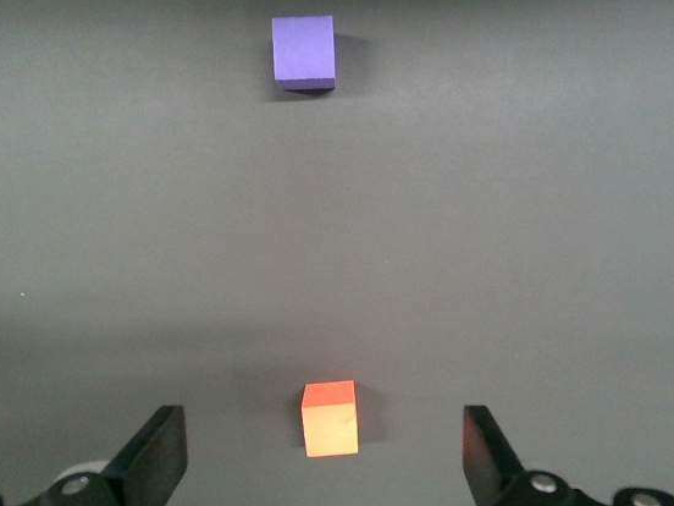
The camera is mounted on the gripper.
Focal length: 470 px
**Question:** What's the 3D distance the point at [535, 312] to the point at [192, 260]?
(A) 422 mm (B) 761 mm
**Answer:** A

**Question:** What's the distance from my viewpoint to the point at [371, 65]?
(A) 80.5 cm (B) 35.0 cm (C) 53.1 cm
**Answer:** C

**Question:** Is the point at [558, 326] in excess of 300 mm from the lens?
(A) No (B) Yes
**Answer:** B

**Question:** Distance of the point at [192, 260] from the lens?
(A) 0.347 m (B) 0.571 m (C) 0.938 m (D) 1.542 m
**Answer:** B

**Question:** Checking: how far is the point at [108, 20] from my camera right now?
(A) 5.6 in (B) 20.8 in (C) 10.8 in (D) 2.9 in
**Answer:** B

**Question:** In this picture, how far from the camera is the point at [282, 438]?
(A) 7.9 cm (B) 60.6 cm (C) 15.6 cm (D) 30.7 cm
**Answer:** B

